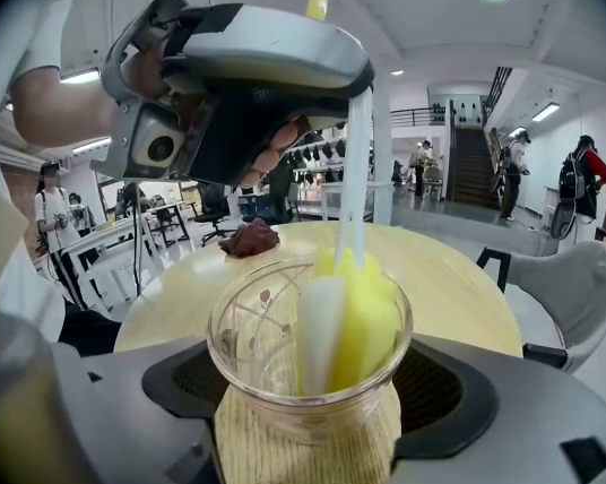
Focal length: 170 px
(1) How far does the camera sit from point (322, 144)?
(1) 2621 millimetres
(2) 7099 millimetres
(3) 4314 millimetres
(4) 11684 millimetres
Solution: 1
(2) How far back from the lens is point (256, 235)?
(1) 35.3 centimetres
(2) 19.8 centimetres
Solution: 1
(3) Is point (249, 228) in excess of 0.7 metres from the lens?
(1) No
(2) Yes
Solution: 1
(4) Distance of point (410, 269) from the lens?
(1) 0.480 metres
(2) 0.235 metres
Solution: 2
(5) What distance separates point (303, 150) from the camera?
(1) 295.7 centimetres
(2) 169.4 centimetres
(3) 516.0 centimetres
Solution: 1
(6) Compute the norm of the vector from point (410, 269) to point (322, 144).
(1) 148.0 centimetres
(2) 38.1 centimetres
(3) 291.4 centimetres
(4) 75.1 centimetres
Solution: 3
